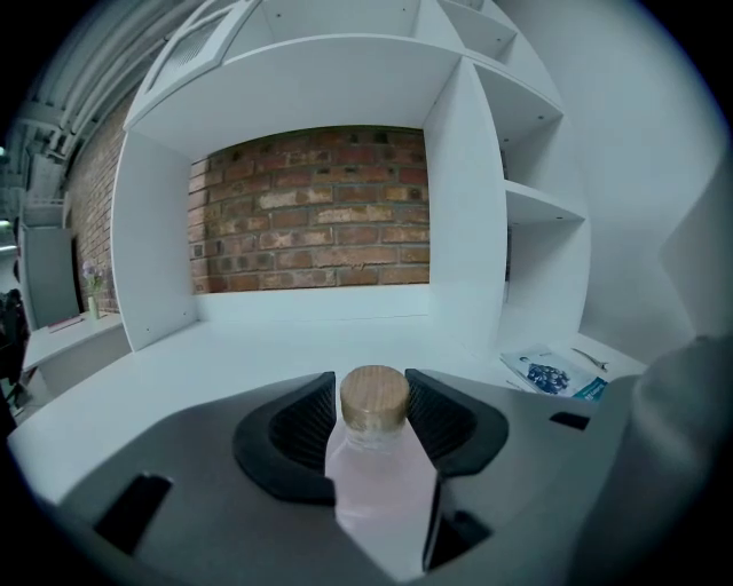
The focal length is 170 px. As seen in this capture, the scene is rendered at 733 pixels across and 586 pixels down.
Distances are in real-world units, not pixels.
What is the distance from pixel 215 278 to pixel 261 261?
0.615 ft

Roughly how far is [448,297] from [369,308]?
0.598 feet

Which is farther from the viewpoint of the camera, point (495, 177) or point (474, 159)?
point (474, 159)

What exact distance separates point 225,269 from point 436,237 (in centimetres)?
61.4

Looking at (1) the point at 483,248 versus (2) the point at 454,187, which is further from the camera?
(2) the point at 454,187

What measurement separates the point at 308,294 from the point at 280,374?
0.726 ft

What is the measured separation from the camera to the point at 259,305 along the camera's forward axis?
0.40m

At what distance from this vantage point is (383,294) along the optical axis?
41.3cm

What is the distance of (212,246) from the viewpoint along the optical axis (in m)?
0.43

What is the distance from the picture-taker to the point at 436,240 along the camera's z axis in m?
0.37

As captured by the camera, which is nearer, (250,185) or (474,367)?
(474,367)

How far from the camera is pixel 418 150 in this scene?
423 millimetres

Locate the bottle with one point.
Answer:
[376, 462]

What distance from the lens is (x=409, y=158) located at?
0.43 metres

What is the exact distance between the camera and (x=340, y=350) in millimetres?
273

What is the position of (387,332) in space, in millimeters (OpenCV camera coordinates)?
(39, 81, 334)

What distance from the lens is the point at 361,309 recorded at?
41.4cm

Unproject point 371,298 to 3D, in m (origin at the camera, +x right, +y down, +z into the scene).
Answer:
(0.009, 0.016, 0.412)
